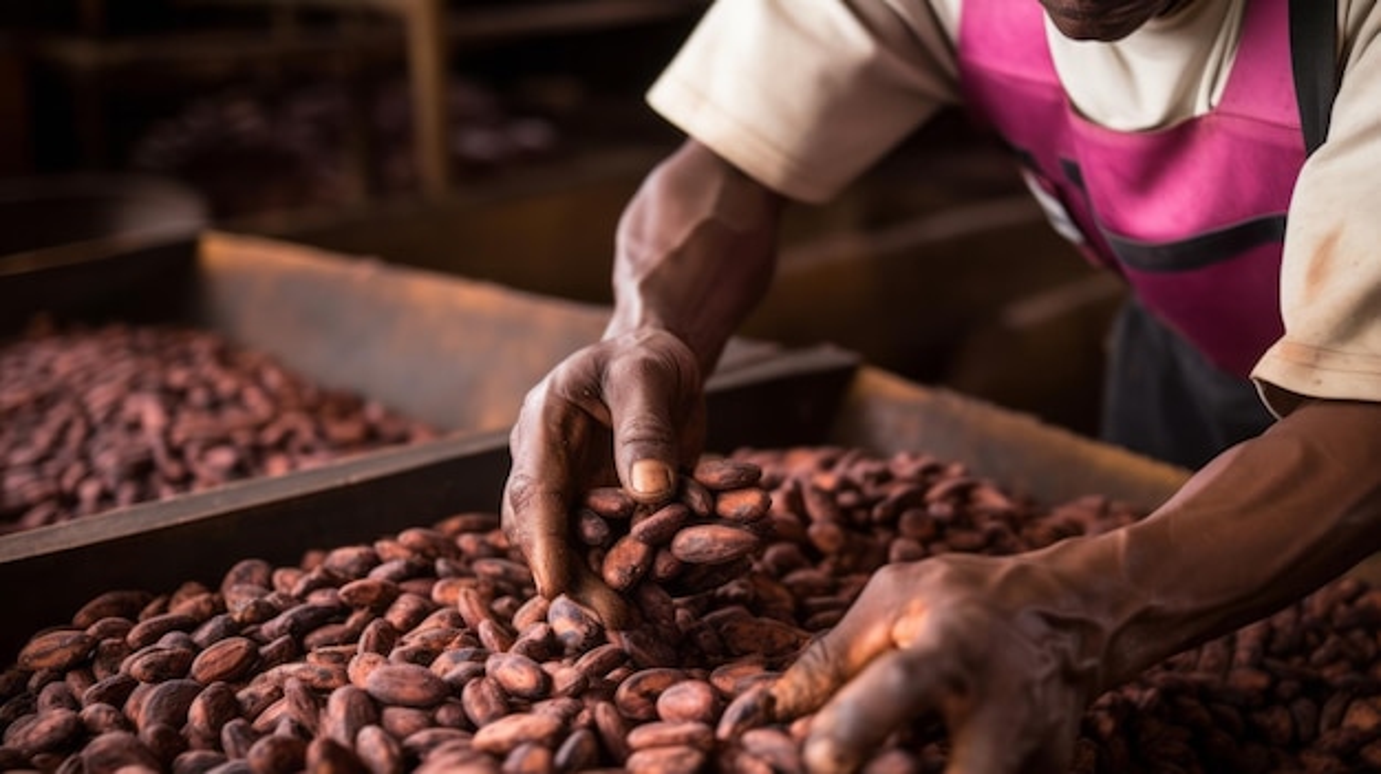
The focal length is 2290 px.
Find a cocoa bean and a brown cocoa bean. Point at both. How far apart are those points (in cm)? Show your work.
Cocoa bean: at (713, 543), depth ≈ 64.6 cm
Brown cocoa bean: at (517, 733), depth ≈ 60.1 cm
Offset across the image ≈ 7.0 cm
Depth offset = 64.6 − 60.1 = 4.5 cm
Distance = √(offset across the image² + depth offset²) = √(7.0² + 4.5²) = 8.3 cm
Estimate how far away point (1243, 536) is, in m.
0.606
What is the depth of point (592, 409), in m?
0.693
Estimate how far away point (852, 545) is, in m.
0.785
